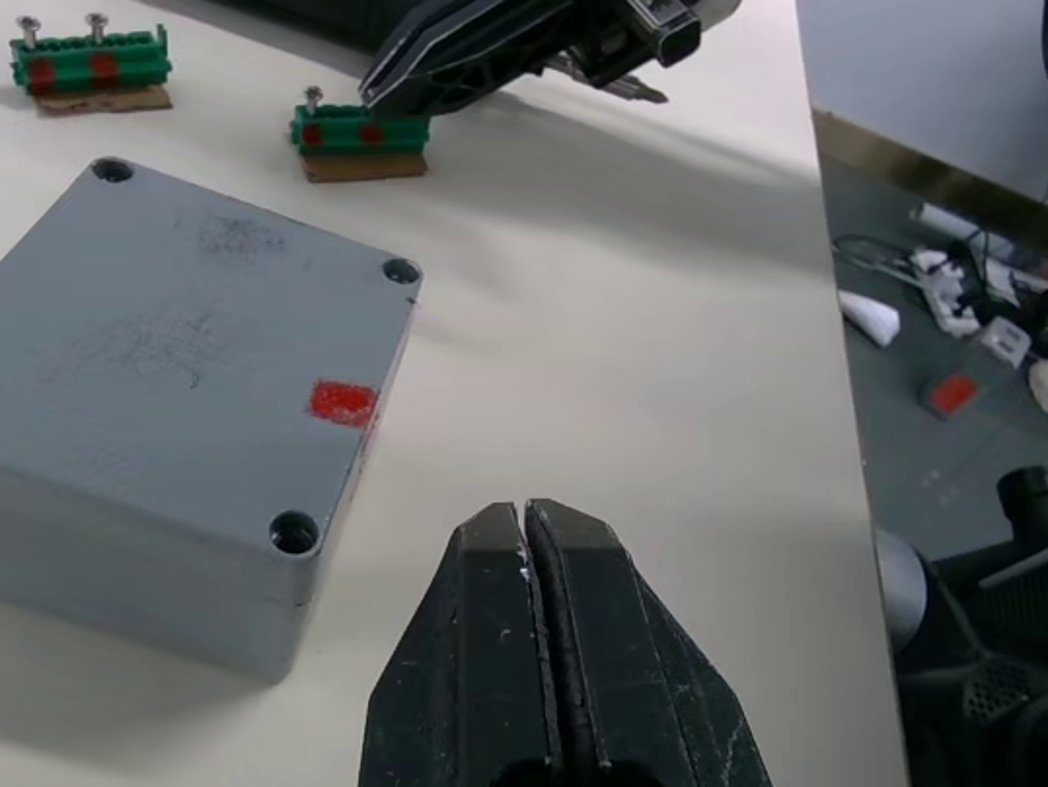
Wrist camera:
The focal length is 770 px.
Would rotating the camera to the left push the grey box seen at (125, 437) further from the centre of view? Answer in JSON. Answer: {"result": "no"}
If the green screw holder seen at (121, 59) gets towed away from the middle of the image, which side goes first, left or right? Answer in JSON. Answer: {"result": "left"}
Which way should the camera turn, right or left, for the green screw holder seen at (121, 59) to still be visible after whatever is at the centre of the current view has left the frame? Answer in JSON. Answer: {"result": "left"}
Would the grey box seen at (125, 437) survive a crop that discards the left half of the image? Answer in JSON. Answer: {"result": "no"}
